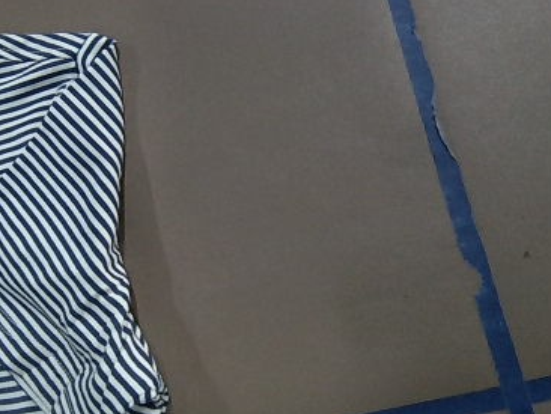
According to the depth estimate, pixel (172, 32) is 39.2 centimeters from the camera.
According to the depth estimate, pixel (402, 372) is 32.0 centimeters from the camera.
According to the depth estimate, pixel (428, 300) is 32.4 centimeters from the camera.
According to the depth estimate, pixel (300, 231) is 34.8 centimeters from the camera.
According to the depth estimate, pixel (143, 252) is 37.0 centimeters from the camera.
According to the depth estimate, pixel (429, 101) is 34.3 centimeters from the camera.
